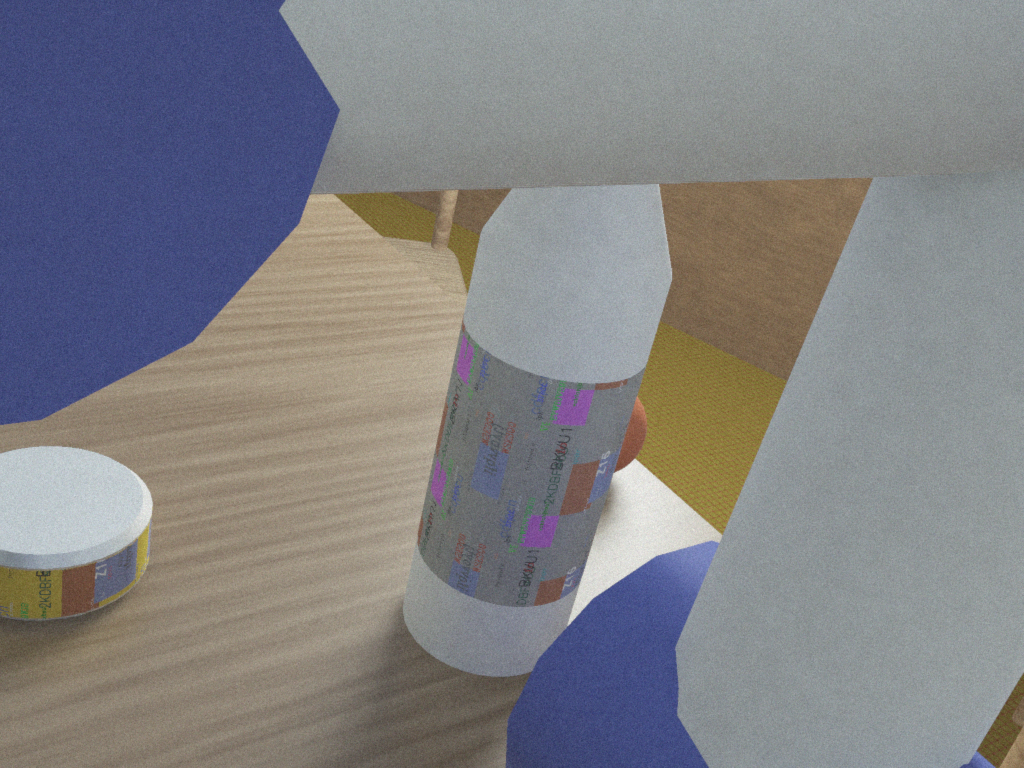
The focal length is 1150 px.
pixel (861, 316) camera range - 25.4 centimeters.
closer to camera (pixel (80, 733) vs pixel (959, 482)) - Pixel (959, 482).
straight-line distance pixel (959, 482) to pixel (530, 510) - 23.4 centimeters.
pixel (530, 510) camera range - 45.9 centimeters.
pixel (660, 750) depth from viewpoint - 30.7 centimeters.
